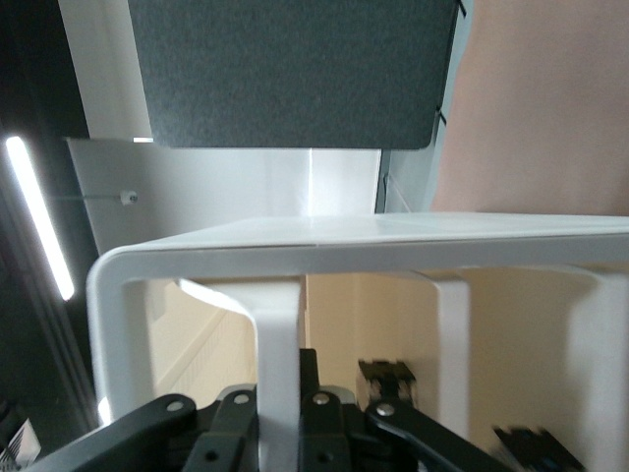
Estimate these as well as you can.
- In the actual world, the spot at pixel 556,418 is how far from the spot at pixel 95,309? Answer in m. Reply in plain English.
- distance from the spot at pixel 556,418 to the spot at pixel 95,309 is roughly 0.22 metres
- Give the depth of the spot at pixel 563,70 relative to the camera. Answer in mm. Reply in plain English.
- The camera sees the spot at pixel 563,70 at a depth of 317 millimetres.
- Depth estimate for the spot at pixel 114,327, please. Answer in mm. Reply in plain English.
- Seen from the camera, the spot at pixel 114,327 lies at a depth of 140 millimetres.
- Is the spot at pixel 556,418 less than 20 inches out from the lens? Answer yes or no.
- yes
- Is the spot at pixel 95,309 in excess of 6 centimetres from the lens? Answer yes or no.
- yes
